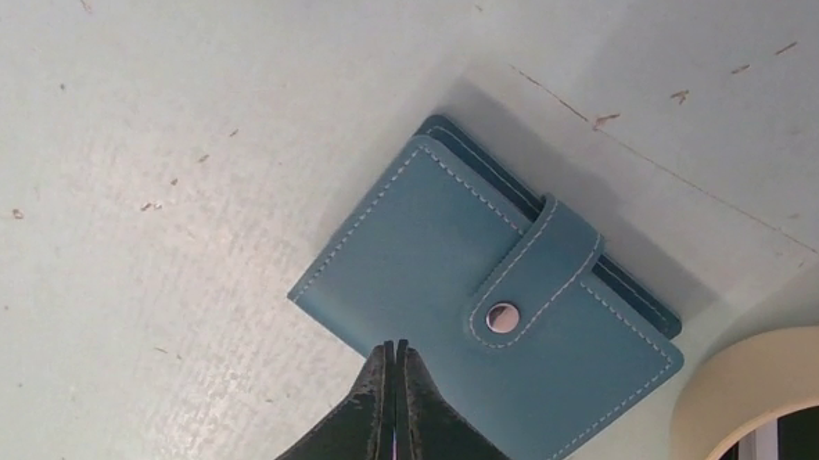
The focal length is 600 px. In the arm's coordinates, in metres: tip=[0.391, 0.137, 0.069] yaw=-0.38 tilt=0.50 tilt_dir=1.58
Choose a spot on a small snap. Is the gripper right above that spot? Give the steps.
Small snap: at (505, 312)
Spot straight below the gripper: (419, 296)
Offset right in the image ≈ 0.027 m
Offset up in the image ≈ -0.002 m
Image right, in the arm's axes = (cos(yaw), sin(yaw)) = (cos(-0.38), sin(-0.38)) = (0.929, -0.371)
Image up, in the arm's axes = (-sin(yaw), cos(yaw)) = (0.371, 0.929)
Move = offset right · image right + offset up · image up = 0.027 · (0.929, -0.371) + (-0.002) · (0.371, 0.929) = (0.024, -0.012) m
New position = tip + move = (0.391, 0.137) + (0.024, -0.012) = (0.415, 0.125) m
Distance to move = √(0.024² + (-0.012)²) = 0.027 m
Lined up (within 0.02 m)? 0.027 ≥ 0.02, so no
